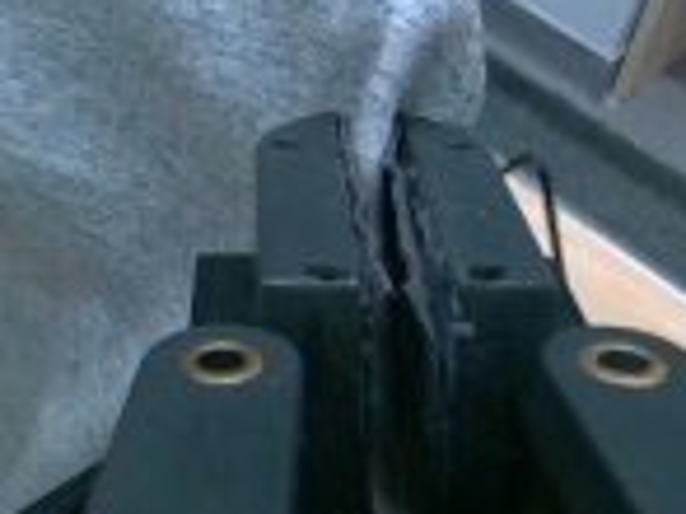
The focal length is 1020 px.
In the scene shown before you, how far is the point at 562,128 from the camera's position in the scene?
5.207ft

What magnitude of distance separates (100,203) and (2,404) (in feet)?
0.167

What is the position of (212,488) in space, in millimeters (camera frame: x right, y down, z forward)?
(-7, 13, 59)

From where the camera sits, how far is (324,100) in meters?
0.114

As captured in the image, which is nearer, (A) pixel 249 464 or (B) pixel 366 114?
(A) pixel 249 464

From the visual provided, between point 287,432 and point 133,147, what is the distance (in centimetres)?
7.8

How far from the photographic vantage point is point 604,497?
0.061m

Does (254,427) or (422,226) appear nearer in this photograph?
(254,427)

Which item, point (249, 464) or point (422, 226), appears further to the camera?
point (422, 226)

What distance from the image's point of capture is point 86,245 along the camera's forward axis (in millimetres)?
143

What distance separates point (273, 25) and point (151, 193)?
2.9 cm

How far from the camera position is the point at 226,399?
0.067 meters

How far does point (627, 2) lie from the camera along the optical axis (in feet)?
5.064

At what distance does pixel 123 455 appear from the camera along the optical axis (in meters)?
0.061

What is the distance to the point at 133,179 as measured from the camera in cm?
13.4

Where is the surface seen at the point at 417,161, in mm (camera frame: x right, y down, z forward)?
(7, -9, 97)

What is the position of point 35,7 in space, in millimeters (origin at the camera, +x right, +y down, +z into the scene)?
(-47, -38, 149)

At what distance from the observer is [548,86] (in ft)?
5.433

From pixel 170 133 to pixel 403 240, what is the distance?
0.047m

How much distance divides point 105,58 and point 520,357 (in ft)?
0.271
